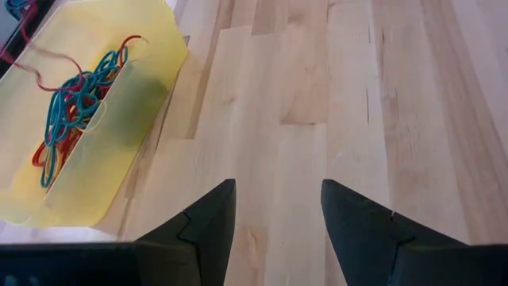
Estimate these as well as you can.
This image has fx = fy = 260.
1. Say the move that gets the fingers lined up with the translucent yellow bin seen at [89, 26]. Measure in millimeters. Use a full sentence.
Move 248 mm to the left and 90 mm up to align with the translucent yellow bin.
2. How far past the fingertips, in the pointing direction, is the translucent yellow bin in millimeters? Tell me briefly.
Looks like 299 mm.
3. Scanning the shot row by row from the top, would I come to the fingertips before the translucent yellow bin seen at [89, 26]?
No.
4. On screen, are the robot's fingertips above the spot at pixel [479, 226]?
Yes.
